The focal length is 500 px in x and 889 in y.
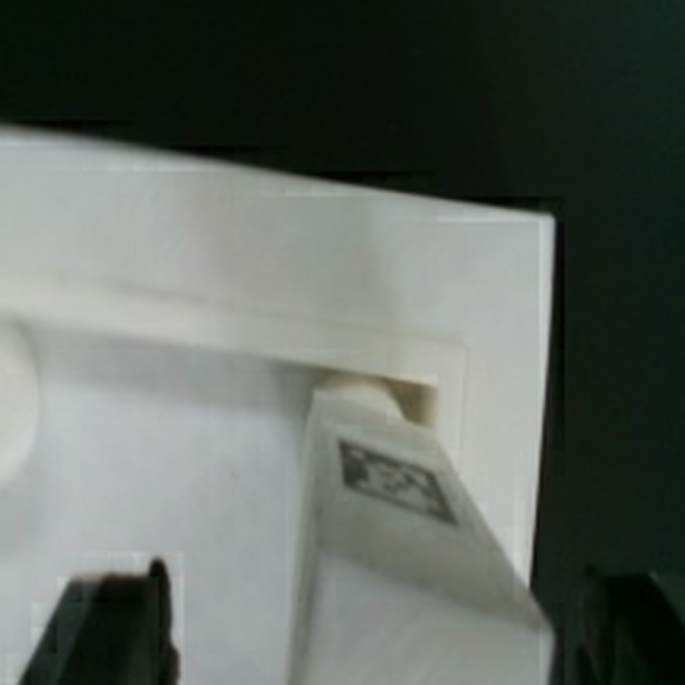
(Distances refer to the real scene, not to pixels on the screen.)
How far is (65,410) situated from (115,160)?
0.185 ft

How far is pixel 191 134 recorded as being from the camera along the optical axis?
151mm

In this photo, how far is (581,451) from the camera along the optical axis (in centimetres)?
15.9

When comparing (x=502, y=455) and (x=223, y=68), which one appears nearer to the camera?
(x=502, y=455)

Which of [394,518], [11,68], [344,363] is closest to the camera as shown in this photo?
[394,518]

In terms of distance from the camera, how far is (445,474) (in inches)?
4.09

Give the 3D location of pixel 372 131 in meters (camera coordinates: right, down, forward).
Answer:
(0.009, -0.036, 0.151)

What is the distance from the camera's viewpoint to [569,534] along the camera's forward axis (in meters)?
0.161

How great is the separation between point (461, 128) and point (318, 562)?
11.1cm

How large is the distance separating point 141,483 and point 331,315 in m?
0.072

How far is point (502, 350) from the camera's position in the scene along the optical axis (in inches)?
5.00

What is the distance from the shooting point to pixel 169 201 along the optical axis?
123mm

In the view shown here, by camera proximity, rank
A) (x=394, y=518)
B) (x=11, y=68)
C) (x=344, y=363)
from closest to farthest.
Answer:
(x=394, y=518)
(x=344, y=363)
(x=11, y=68)

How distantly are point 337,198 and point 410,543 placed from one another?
64 mm

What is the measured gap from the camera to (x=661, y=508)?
160 millimetres

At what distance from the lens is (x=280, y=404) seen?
0.503 feet

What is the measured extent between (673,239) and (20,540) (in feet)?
0.685

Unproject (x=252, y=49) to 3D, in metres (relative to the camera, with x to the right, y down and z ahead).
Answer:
(-0.027, -0.049, 0.149)

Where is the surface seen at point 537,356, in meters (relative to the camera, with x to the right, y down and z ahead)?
(0.049, 0.002, 0.127)

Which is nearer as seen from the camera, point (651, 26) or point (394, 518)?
point (394, 518)

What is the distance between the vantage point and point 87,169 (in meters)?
0.123
